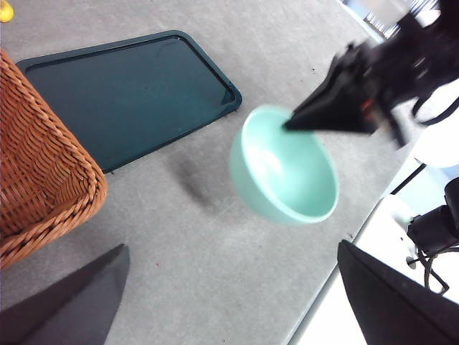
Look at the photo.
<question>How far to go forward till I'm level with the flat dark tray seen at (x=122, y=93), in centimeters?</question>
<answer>Around 31.5 centimeters forward.</answer>
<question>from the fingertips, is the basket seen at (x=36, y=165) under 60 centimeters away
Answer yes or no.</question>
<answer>Yes</answer>
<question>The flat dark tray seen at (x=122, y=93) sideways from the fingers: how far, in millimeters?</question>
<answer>It comes to 142 millimeters left.</answer>
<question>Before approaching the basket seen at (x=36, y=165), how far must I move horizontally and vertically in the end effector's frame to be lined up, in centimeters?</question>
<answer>You'd move 18.1 centimeters left and 2.7 centimeters down.</answer>
